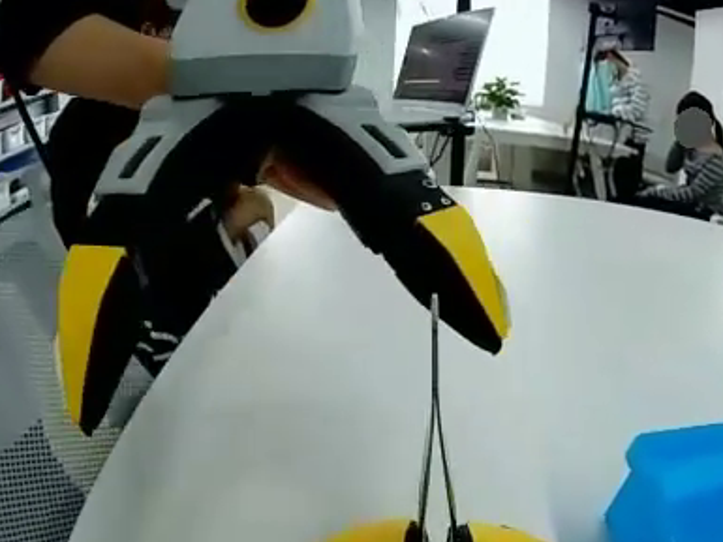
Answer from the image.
Q1. Along the viewing direction, how far away is the spot at (707, 143), in cm?
A1. 135.3

Q2. Along the viewing direction, how far away is the spot at (372, 30), in cm?
A2. 385.0

Q3. Along the viewing direction, how far away is the spot at (224, 227), in cm?
A3. 95.6

Q4. Along the viewing direction, how far away is the spot at (190, 100), in cm?
A4. 14.3

Q5. Along the viewing direction, how far away is the spot at (376, 484), in cm?
A5. 17.3

Q6. Along the viewing direction, how far away is the spot at (688, 432), in cm?
A6. 11.5

Q7. How far is it from the spot at (707, 143) over to the spot at (419, 164), in cm?
A7. 214.1

Q8. The spot at (419, 164) — depth, in cm?
A8. 14.6

